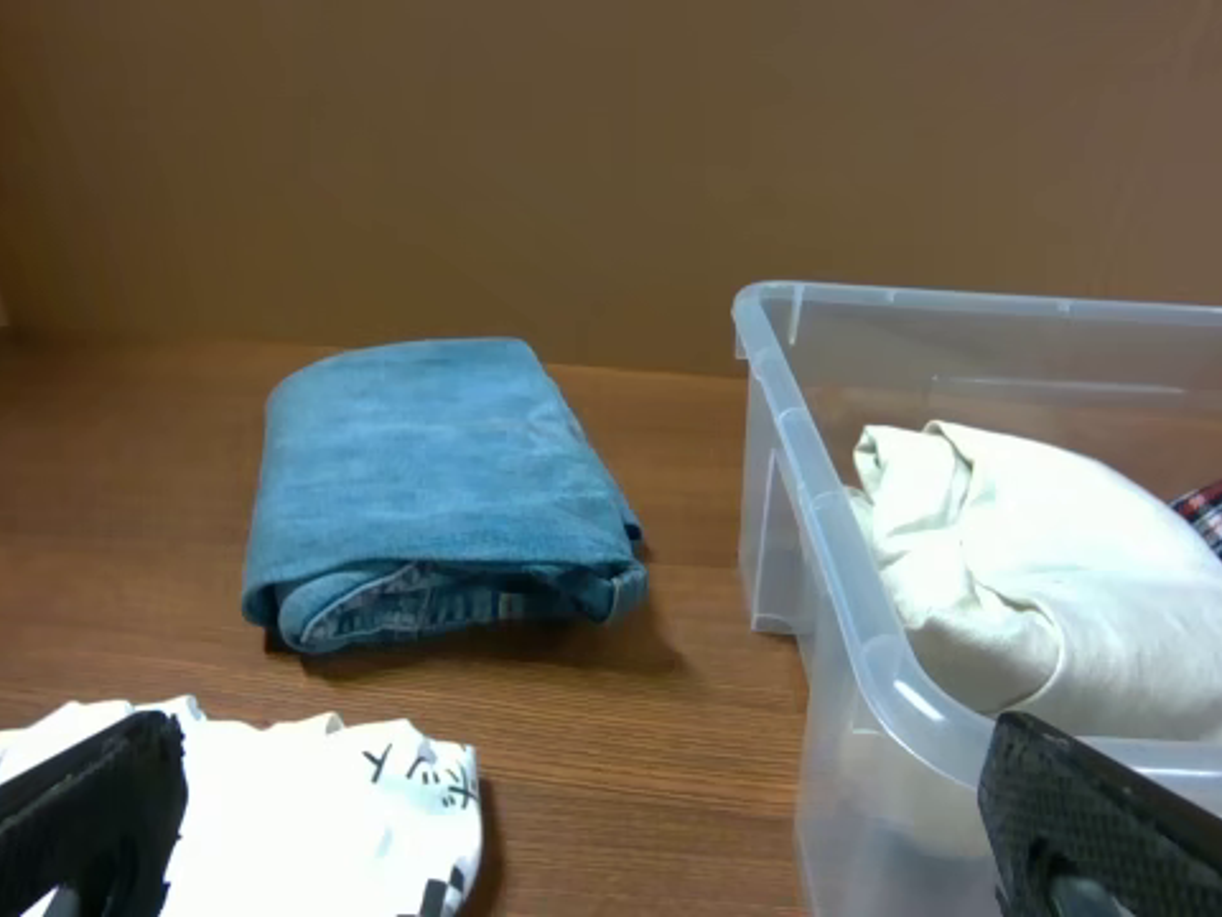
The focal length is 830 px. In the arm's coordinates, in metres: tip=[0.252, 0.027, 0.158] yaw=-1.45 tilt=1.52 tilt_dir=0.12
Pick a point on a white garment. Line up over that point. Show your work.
White garment: at (329, 826)
Spot straight below the gripper: below the image
Offset right in the image ~ -0.070 m
Offset up in the image ~ 0.092 m
Image right, in the arm's axes = (cos(yaw), sin(yaw)) = (cos(-1.45), sin(-1.45)) = (0.121, -0.993)
Image up, in the arm's axes = (-sin(yaw), cos(yaw)) = (0.993, 0.121)
Move = offset right * image right + offset up * image up = -0.070 * (0.121, -0.993) + 0.092 * (0.993, 0.121) = (0.083, 0.081) m
New position = tip + move = (0.252, 0.027) + (0.083, 0.081) = (0.335, 0.108) m
Distance to move = sqrt(0.083**2 + 0.081**2) = 0.116 m
Lined up to begin with (within 0.02 m)? 0.116 >= 0.02, so no
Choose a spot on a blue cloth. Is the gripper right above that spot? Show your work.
Blue cloth: at (444, 518)
Spot straight below the gripper: below the image
Offset right in the image ~ -0.057 m
Offset up in the image ~ 0.229 m
Image right, in the arm's axes = (cos(yaw), sin(yaw)) = (cos(-1.45), sin(-1.45)) = (0.121, -0.993)
Image up, in the arm's axes = (-sin(yaw), cos(yaw)) = (0.993, 0.121)
Move = offset right * image right + offset up * image up = -0.057 * (0.121, -0.993) + 0.229 * (0.993, 0.121) = (0.221, 0.084) m
New position = tip + move = (0.252, 0.027) + (0.221, 0.084) = (0.473, 0.111) m
Distance to move = sqrt(0.221**2 + 0.084**2) = 0.236 m
Lined up (within 0.02 m)? 0.236 >= 0.02, so no
